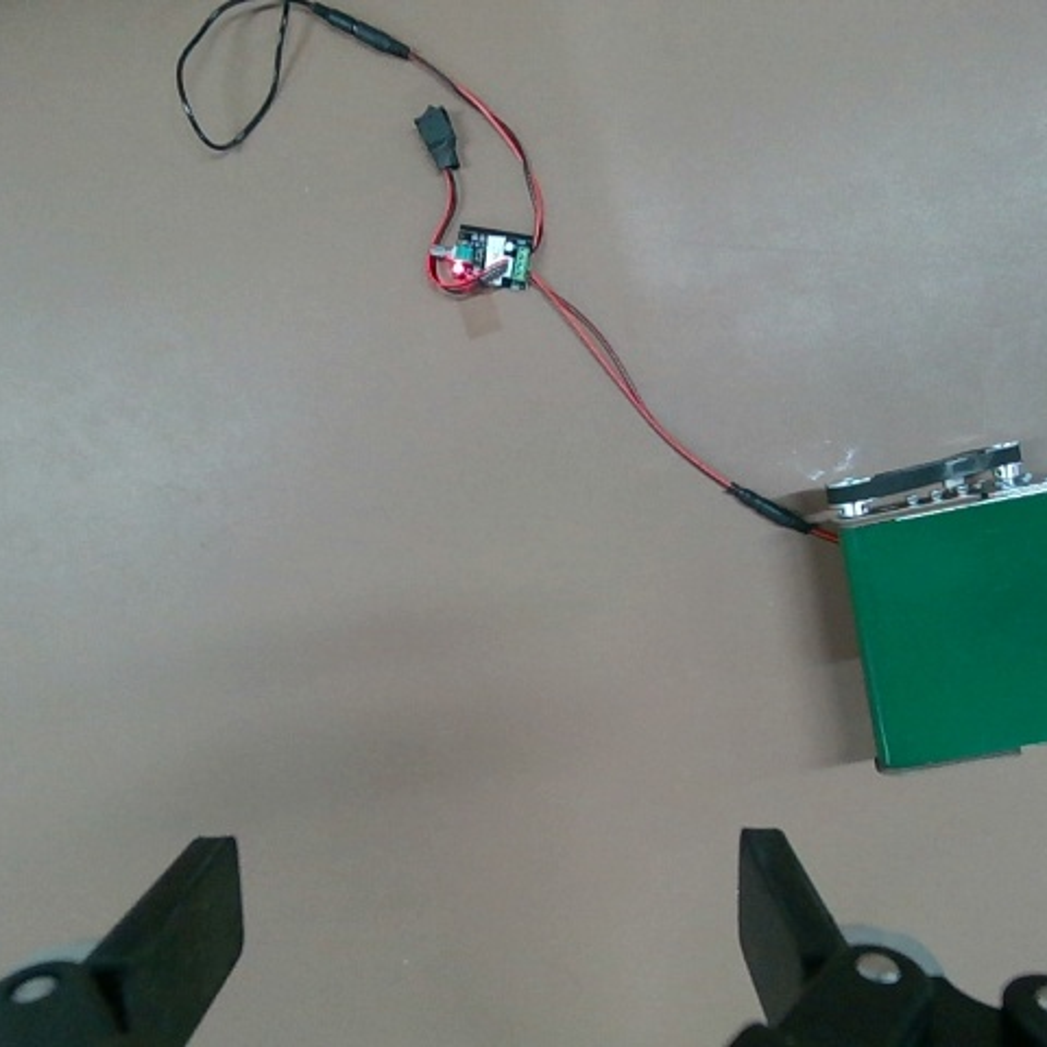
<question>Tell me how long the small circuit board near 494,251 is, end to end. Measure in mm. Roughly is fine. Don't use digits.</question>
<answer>Fifty millimetres.</answer>
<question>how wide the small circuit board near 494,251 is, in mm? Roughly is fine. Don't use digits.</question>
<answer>Thirty-five millimetres.</answer>
